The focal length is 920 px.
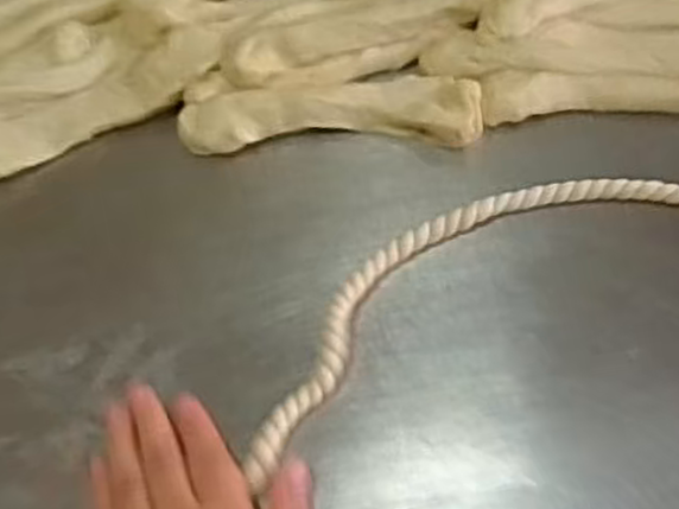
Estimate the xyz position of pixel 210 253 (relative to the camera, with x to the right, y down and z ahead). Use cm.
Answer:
(-6.8, 0.1, 54.5)

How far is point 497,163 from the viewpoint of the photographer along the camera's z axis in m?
0.536

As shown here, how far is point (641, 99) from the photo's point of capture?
20.92 inches

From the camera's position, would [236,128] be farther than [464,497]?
Yes

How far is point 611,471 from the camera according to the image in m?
0.430

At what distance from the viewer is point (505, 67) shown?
55.1 cm

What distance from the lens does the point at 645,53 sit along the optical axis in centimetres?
54.2

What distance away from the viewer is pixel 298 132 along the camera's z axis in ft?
1.873

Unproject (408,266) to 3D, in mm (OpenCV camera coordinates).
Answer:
(39, 7, 515)

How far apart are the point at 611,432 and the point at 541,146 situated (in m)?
0.180

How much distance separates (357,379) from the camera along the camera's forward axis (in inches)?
18.98

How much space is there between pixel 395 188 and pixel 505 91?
85 mm

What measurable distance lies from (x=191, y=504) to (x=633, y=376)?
0.728ft

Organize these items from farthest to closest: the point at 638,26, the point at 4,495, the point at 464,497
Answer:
the point at 638,26, the point at 4,495, the point at 464,497

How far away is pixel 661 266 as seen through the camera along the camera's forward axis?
1.576 ft

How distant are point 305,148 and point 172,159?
77 millimetres

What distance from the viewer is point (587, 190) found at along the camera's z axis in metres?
0.506

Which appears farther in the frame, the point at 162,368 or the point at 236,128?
the point at 236,128

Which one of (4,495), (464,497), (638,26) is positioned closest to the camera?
(464,497)

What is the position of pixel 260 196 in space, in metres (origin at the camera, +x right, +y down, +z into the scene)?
(-0.042, -0.032, 0.558)

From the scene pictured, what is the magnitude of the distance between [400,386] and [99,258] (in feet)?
0.628

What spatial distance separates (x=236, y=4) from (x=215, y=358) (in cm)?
23.4
